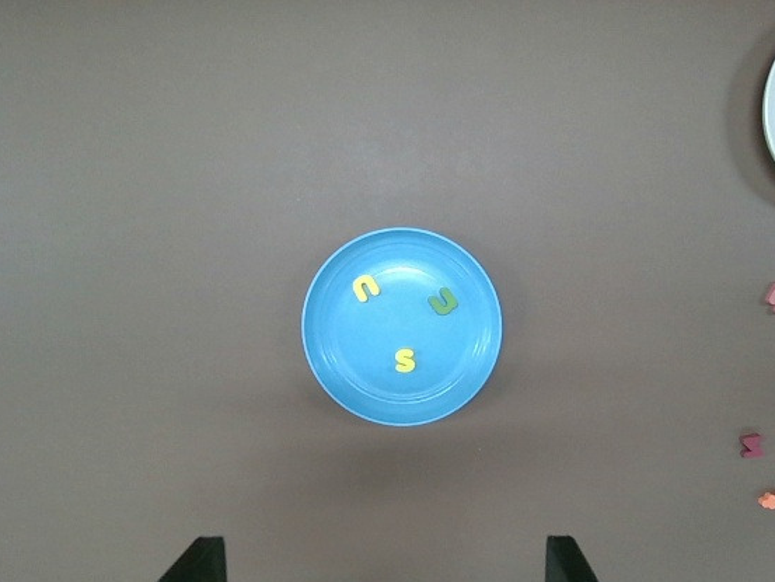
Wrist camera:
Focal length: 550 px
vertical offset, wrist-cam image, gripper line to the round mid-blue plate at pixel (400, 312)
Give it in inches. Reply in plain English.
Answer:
A correction of 2.3 inches up.
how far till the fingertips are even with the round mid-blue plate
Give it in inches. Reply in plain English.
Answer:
15.5 inches more.
